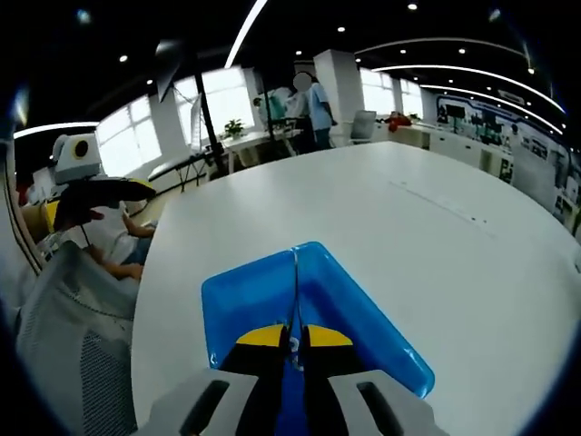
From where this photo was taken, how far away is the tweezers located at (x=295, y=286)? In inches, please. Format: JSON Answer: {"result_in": 7.6}
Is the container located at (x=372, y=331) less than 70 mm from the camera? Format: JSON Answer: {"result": false}
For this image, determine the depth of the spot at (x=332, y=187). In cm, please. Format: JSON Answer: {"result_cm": 42.5}
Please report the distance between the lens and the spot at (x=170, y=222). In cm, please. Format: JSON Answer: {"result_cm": 41.0}
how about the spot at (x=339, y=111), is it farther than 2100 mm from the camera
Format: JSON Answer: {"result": true}
